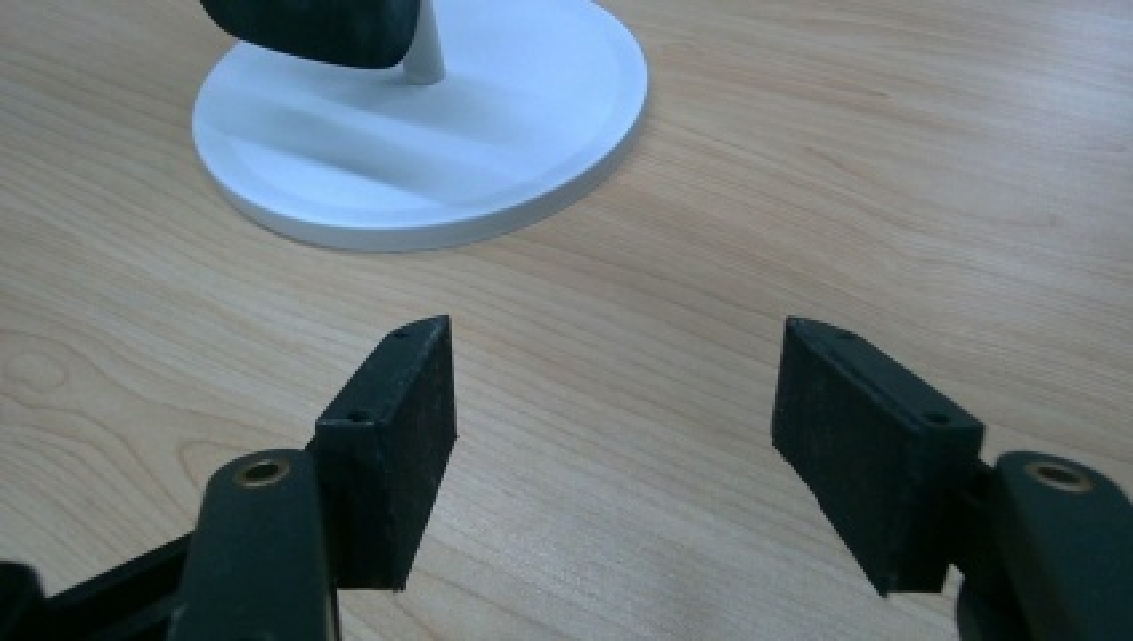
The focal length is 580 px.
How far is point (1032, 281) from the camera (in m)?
0.205
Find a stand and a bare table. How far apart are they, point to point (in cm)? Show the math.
Stand: pixel (442, 148), depth ≈ 24.1 cm
Bare table: pixel (867, 161), depth ≈ 24.6 cm
Gap across the image ≈ 18.0 cm
Depth gap = 24.6 - 24.1 = 0.5 cm
Total distance = √(gap across the image² + depth gap²) = √(18.0² + 0.5²) = 18.0 cm
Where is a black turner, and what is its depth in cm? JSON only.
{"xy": [313, 30], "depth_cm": 19.5}
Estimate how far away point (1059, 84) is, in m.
0.277
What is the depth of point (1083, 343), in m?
0.190
